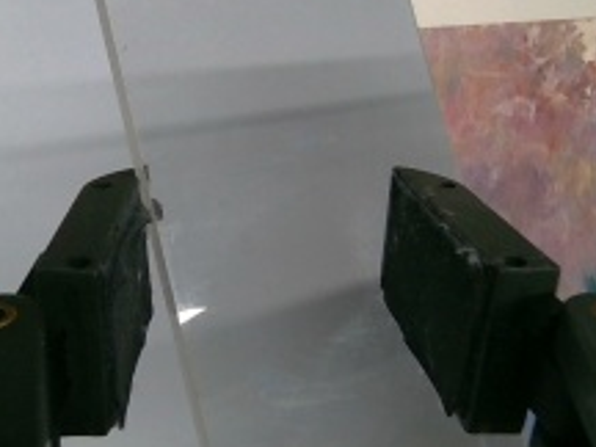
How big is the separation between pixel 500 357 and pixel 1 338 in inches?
2.60

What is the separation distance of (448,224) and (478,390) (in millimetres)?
25

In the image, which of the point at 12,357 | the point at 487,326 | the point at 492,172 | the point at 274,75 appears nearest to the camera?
the point at 12,357

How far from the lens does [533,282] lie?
0.273 ft

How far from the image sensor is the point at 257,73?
0.276m

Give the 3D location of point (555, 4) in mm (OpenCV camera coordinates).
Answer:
(67, -58, 166)

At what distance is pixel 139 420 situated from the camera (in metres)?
0.189

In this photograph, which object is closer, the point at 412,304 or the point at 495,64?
the point at 412,304

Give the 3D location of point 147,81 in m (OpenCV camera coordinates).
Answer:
(-0.064, -0.060, 0.246)

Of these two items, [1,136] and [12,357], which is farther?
[1,136]

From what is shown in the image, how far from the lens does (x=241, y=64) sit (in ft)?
0.898

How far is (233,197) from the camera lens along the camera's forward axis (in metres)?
0.240

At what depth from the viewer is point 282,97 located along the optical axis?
0.275 meters

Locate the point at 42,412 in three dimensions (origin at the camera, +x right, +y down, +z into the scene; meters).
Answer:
(-0.025, 0.019, 0.056)

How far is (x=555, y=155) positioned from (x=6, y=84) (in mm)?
188

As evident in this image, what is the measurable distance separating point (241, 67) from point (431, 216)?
0.193 m

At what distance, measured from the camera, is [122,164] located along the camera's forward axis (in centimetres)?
22.5

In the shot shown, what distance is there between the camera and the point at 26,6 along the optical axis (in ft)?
0.769

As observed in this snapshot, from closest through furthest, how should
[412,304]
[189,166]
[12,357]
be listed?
[12,357], [412,304], [189,166]

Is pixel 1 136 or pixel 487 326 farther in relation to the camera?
pixel 1 136

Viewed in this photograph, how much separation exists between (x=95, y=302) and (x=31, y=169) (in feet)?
0.495

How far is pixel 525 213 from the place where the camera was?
141mm

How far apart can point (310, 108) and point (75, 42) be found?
0.107m
